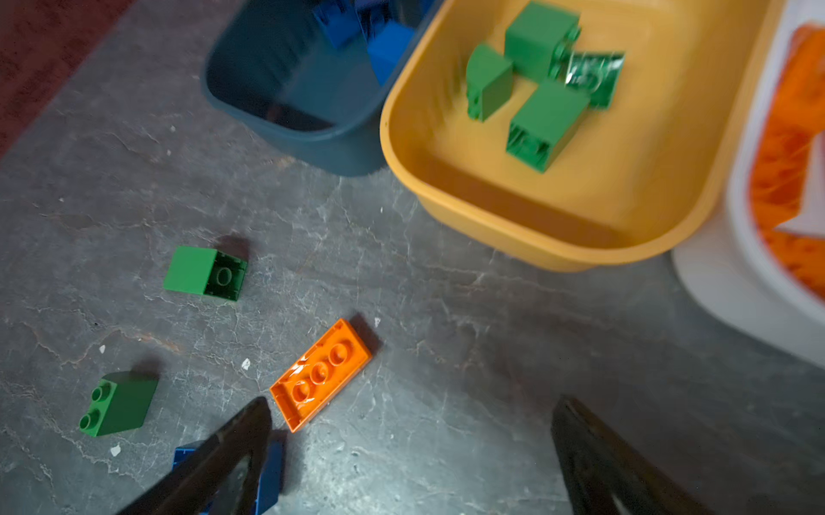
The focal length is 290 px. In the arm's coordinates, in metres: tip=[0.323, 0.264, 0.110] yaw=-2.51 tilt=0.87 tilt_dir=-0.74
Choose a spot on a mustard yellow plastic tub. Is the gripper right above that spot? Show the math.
Mustard yellow plastic tub: pixel (625, 194)
Where the gripper would land: (440, 394)
Error right in the image ≈ 0.128 m
Error up in the image ≈ 0.111 m
Image right, in the arm's axes = (cos(yaw), sin(yaw)) = (cos(-2.51), sin(-2.51)) = (-0.807, -0.590)
Image up, in the arm's axes = (-sin(yaw), cos(yaw)) = (0.590, -0.807)
Move = error right * image right + error up * image up = 0.128 * (-0.807, -0.590) + 0.111 * (0.590, -0.807) = (-0.038, -0.165) m
Goal = tip + move = (0.323, 0.264) + (-0.038, -0.165) = (0.285, 0.099) m
Length of the move = sqrt((-0.038)^2 + (-0.165)^2) = 0.169 m
Lined up (within 0.02 m)? 0.169 >= 0.02, so no
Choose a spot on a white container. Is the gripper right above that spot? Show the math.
White container: pixel (731, 274)
Where the gripper would land: (440, 394)
Error right in the image ≈ 0.134 m
Error up in the image ≈ 0.047 m
Image right, in the arm's axes = (cos(yaw), sin(yaw)) = (cos(-2.51), sin(-2.51)) = (-0.807, -0.590)
Image up, in the arm's axes = (-sin(yaw), cos(yaw)) = (0.590, -0.807)
Move = error right * image right + error up * image up = 0.134 * (-0.807, -0.590) + 0.047 * (0.590, -0.807) = (-0.080, -0.117) m
Goal = tip + move = (0.323, 0.264) + (-0.080, -0.117) = (0.243, 0.147) m
Length of the move = sqrt((-0.080)^2 + (-0.117)^2) = 0.142 m
Lined up (within 0.02 m)? 0.142 >= 0.02, so no
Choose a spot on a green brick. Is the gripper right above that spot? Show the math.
Green brick: pixel (121, 395)
Where the gripper would land: (440, 394)
Error right in the image ≈ -0.220 m
Error up in the image ≈ 0.000 m
Image right, in the arm's axes = (cos(yaw), sin(yaw)) = (cos(-2.51), sin(-2.51)) = (-0.807, -0.590)
Image up, in the arm's axes = (-sin(yaw), cos(yaw)) = (0.590, -0.807)
Move = error right * image right + error up * image up = -0.220 * (-0.807, -0.590) + 0.000 * (0.590, -0.807) = (0.178, 0.130) m
Goal = tip + move = (0.323, 0.264) + (0.178, 0.130) = (0.501, 0.394) m
Length of the move = sqrt(0.178^2 + 0.130^2) = 0.220 m
Lined up (within 0.02 m)? 0.220 >= 0.02, so no
